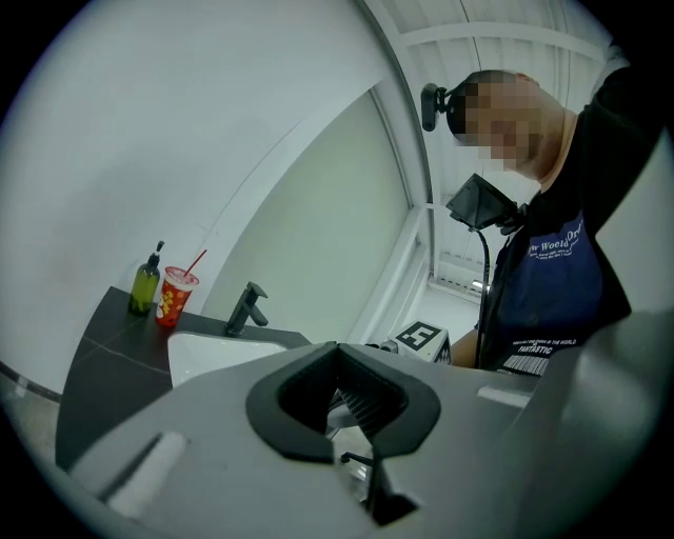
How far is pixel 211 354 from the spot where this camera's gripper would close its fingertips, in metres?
0.46

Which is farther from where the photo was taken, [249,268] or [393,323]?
[393,323]

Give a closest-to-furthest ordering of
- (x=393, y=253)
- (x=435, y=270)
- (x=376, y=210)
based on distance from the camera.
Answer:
(x=376, y=210)
(x=393, y=253)
(x=435, y=270)

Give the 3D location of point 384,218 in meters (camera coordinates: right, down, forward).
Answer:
(0.502, -0.462, 1.508)

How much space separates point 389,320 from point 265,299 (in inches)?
87.62

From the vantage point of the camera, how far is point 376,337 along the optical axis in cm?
242.5

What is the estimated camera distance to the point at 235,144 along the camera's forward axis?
38.1 cm

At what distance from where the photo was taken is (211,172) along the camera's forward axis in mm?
363

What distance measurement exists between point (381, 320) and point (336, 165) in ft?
7.78

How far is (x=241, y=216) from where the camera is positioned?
0.48m

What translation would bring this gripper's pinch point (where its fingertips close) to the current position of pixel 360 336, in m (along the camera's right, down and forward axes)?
(0.278, 0.731, 1.524)

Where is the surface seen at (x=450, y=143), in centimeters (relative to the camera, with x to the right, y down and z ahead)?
(116.1, -121.8, 114.7)

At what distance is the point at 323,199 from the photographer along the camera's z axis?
87.1 cm

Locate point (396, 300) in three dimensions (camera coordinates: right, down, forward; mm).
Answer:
(1046, 605, 2541)

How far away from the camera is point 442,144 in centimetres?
120.6

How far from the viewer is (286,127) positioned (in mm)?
473

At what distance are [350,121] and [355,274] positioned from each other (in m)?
1.16

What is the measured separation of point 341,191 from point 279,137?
54.7cm

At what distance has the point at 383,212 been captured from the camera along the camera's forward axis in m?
1.45

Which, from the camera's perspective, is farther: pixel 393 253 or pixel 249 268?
pixel 393 253

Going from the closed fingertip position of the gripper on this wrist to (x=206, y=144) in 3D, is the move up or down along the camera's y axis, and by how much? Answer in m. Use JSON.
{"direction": "up", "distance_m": 0.407}

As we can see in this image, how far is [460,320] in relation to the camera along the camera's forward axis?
3.23 metres

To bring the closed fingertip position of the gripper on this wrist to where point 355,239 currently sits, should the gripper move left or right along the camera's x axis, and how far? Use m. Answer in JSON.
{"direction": "right", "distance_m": 0.156}

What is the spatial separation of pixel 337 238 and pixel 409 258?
203.1 centimetres

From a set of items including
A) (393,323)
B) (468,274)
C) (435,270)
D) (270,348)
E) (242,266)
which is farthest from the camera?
(435,270)

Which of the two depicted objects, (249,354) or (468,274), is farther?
(468,274)

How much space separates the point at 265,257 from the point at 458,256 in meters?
3.58
